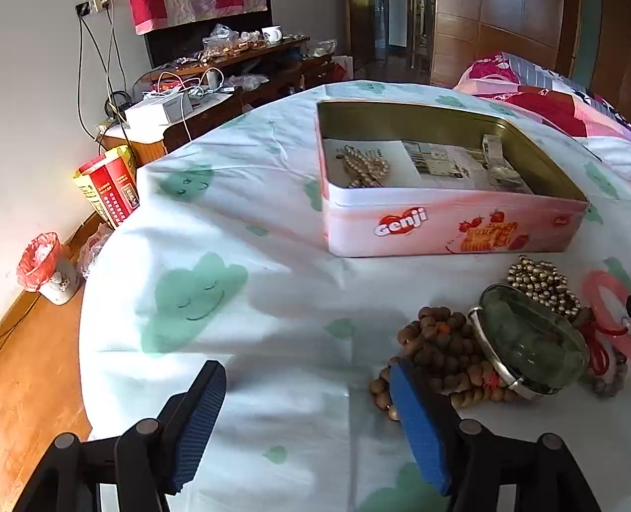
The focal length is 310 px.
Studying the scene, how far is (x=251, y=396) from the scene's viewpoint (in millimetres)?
111

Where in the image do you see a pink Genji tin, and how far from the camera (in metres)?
(451,226), 0.165 metres

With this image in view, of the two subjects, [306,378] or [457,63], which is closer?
[306,378]

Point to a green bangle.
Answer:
(530, 337)

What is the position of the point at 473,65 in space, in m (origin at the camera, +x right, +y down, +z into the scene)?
(0.892, -1.098, 1.308)

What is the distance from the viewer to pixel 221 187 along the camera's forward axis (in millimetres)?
220

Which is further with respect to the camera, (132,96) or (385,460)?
(132,96)

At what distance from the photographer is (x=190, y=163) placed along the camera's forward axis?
0.251 meters

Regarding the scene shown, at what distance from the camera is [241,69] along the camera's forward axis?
1303 mm

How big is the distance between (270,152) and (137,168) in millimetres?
1110

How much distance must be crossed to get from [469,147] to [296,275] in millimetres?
248

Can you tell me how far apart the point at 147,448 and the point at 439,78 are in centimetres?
334.7

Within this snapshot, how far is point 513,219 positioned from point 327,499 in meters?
0.180

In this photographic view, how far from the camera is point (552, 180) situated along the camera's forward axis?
196 millimetres

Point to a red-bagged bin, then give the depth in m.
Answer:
(46, 269), 0.767 m

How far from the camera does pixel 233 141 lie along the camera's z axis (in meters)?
0.281

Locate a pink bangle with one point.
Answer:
(615, 314)

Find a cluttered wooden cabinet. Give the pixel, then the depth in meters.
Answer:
(223, 88), 1.105 meters

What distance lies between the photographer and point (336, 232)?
170mm

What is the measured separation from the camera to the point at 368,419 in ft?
0.347

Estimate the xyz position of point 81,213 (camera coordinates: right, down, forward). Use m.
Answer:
(-1.051, -0.223, 1.079)

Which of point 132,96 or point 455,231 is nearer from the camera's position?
point 455,231
